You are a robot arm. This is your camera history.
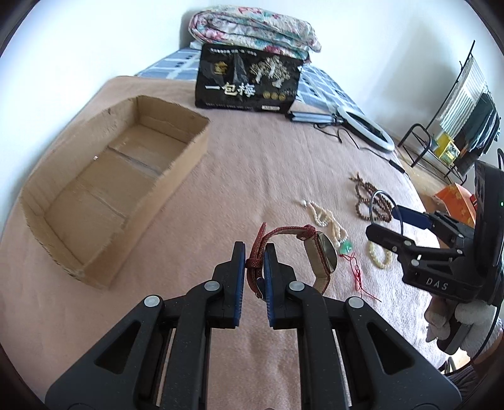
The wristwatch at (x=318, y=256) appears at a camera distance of 122 millimetres.
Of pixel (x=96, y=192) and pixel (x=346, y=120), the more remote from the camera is pixel (x=346, y=120).
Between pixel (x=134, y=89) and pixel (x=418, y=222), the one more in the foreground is pixel (x=418, y=222).
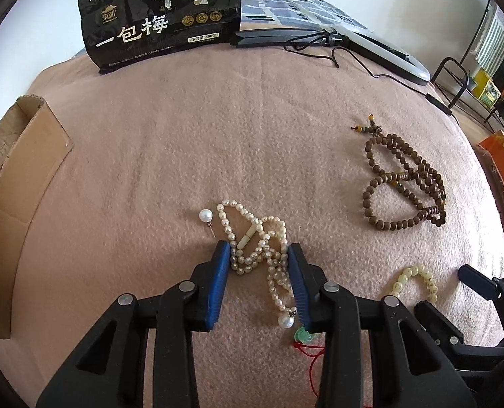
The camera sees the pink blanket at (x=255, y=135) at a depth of 158 millimetres.
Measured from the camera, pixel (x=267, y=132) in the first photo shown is 384 millimetres away.
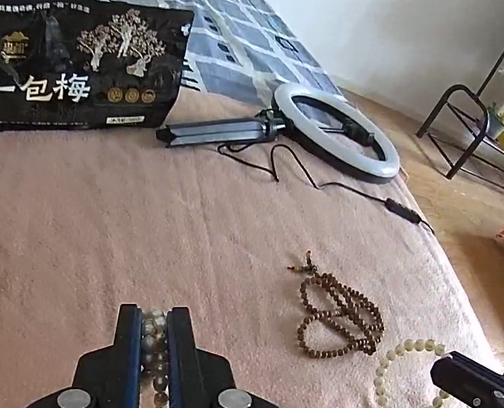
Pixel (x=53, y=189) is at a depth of 356 millimetres.
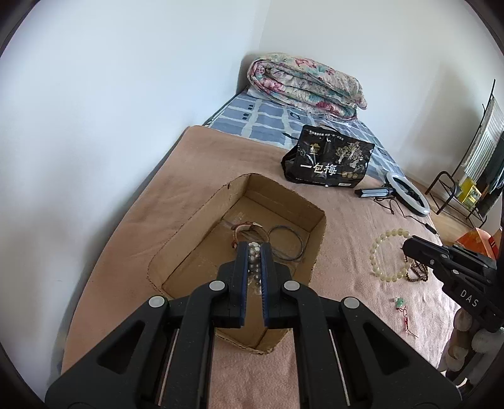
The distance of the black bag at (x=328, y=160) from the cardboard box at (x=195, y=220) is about 353 millimetres.
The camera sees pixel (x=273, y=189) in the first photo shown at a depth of 292 millimetres.
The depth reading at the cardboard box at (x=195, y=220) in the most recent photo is 265 millimetres.
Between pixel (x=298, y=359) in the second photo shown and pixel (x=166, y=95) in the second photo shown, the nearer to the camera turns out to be pixel (x=298, y=359) in the second photo shown.
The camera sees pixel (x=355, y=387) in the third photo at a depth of 356 millimetres.
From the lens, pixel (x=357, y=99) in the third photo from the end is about 196 millimetres away.
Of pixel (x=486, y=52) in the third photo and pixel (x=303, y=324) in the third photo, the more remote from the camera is pixel (x=486, y=52) in the third photo.
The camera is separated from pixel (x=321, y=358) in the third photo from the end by 93 millimetres.
